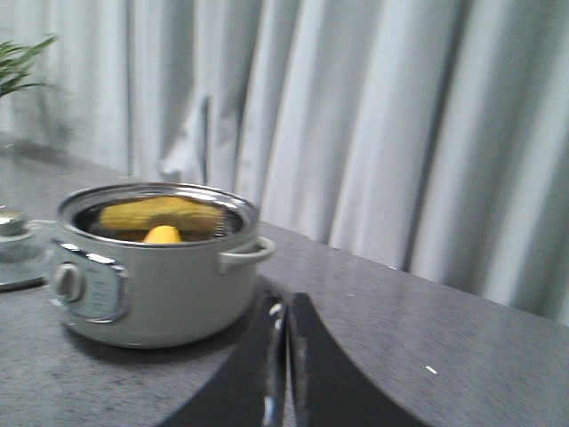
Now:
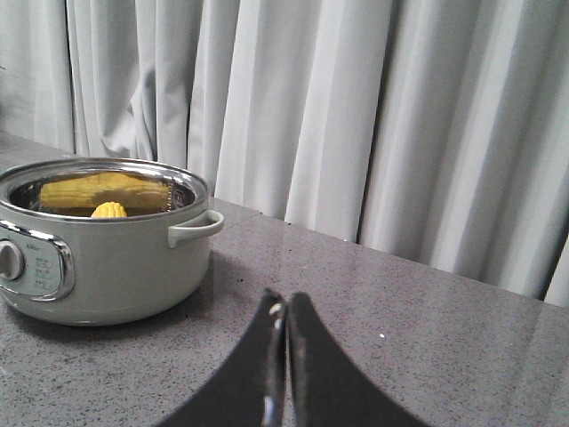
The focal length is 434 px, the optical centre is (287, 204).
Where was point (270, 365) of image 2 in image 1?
on the gripper
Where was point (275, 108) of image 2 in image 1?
[323, 133]
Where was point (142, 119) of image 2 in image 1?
[195, 142]
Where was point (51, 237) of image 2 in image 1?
[111, 261]
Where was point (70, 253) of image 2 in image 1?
[127, 276]
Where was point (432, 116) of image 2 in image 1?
[487, 142]
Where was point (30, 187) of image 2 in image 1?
[92, 210]
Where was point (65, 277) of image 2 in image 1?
[121, 301]
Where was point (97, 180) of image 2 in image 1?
[153, 203]
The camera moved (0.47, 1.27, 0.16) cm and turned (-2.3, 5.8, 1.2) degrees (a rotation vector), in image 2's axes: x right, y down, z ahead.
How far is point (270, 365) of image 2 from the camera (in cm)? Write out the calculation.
Match in image 1: it moves with the camera, so can't triangulate
Depth by eye ~ 8.0 cm
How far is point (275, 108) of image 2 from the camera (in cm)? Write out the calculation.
Match in image 1: (323, 133)
Lens distortion: small
Without the rotation = (323, 133) rotated by (2.3, -5.8, -1.2) degrees = (277, 115)
Shift in y = 115 - 108 = 7 px, too small to triangulate
Depth by eye ~ 83.5 cm
